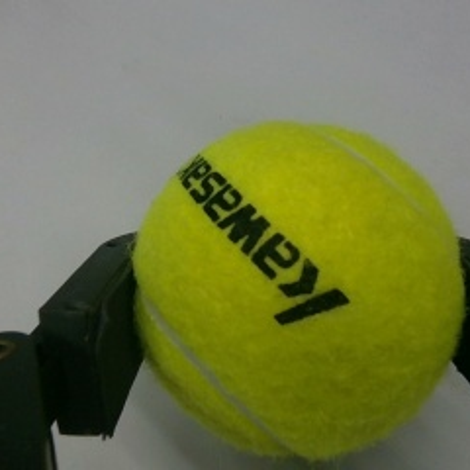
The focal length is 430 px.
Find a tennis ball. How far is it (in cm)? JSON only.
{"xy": [298, 273], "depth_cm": 6.5}
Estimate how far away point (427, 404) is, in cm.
12.1
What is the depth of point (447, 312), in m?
0.071
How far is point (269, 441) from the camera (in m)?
0.070
